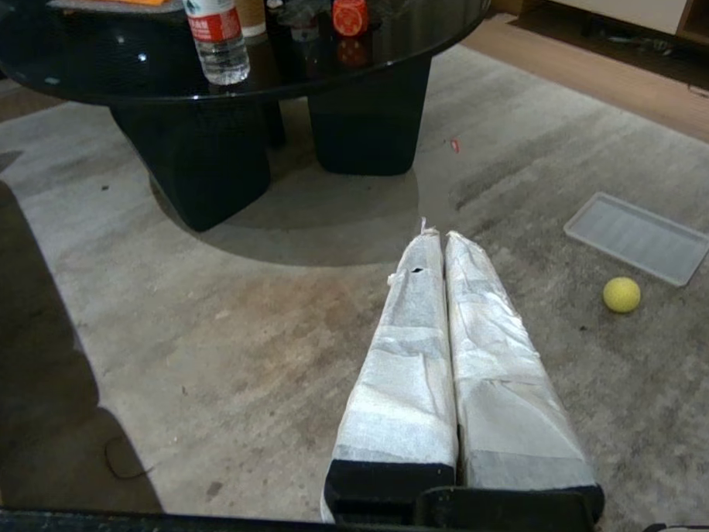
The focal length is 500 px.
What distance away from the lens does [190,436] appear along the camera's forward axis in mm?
824

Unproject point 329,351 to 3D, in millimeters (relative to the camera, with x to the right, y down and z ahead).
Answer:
(-44, 156, 918)

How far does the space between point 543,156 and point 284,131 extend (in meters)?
0.733

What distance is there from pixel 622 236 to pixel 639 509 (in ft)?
1.958

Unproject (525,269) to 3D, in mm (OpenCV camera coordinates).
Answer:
(358, 7, 1021)

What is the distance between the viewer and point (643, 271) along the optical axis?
3.238 feet

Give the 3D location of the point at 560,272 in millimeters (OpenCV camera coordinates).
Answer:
(427, 15, 1006)

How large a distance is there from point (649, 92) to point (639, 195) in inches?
23.26

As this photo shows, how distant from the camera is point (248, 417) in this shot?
0.836 meters

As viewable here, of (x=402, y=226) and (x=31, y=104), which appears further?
(x=31, y=104)

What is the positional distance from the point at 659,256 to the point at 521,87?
0.822 m

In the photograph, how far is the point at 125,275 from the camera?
110.7 cm

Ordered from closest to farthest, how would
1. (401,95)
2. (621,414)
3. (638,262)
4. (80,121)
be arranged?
(621,414) → (638,262) → (401,95) → (80,121)

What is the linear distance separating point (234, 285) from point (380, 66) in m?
0.540

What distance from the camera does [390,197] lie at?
1.229 metres

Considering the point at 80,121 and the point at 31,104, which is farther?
the point at 31,104

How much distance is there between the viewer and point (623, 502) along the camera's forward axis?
68.1 centimetres

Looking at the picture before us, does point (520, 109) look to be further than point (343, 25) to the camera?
Yes

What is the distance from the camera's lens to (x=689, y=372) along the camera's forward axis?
2.680ft

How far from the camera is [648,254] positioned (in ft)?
3.337

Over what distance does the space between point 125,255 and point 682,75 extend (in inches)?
70.07

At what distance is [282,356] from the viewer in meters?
0.919

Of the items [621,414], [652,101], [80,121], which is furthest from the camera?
[80,121]
